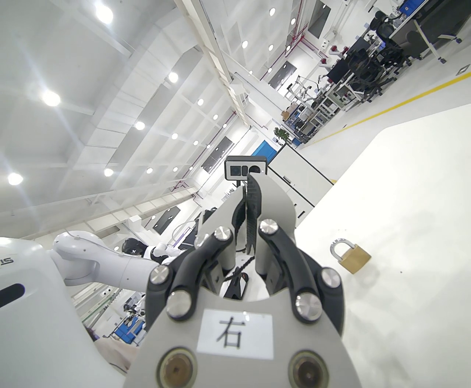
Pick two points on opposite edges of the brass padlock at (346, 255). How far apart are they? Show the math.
Real span ≈ 4.3 cm
Opposite edges: (340, 264), (356, 244)
Apparent span = sqrt((356 - 340)^2 + (264 - 244)^2) = 26 px
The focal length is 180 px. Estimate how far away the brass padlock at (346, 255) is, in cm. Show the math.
Depth = focal length * real span / apparent span = 180 * 4.3 / 26 = 29.8 cm
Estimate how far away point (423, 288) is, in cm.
18.3
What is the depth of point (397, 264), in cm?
23.3
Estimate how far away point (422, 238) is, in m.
0.224
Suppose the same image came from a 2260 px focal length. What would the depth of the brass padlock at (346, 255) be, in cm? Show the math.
Depth = focal length * real span / apparent span = 2260 * 4.3 / 26 = 373.8 cm
